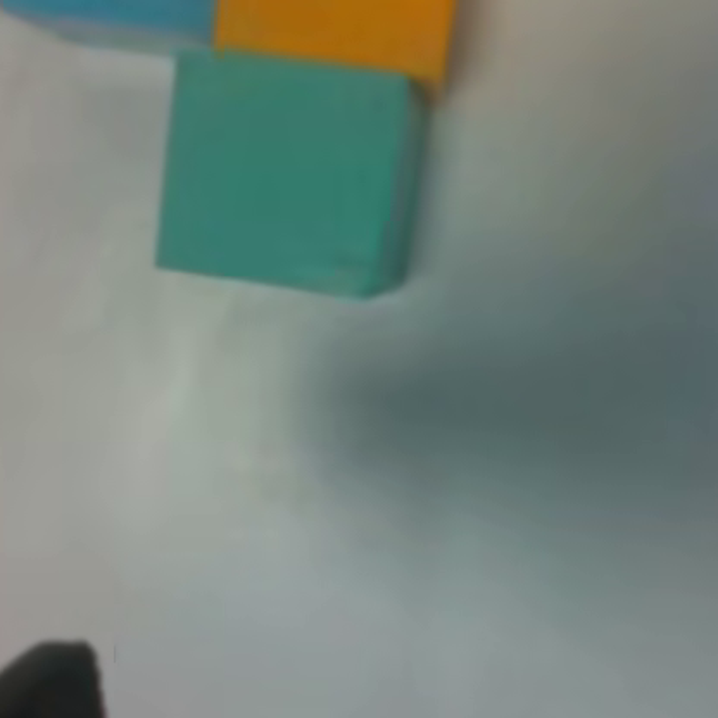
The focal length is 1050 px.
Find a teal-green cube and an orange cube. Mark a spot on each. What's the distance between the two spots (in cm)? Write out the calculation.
Teal-green cube: at (287, 170), depth ≈ 17.8 cm
Orange cube: at (332, 37), depth ≈ 17.5 cm
Offset in the image plane ≈ 2.3 cm
Depth offset = 17.8 − 17.5 = 0.3 cm
Total distance = √(offset in the image plane² + depth offset²) = √(2.3² + 0.3²) = 2.3 cm
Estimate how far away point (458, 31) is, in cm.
21.2
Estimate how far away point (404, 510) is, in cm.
22.6
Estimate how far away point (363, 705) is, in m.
0.233
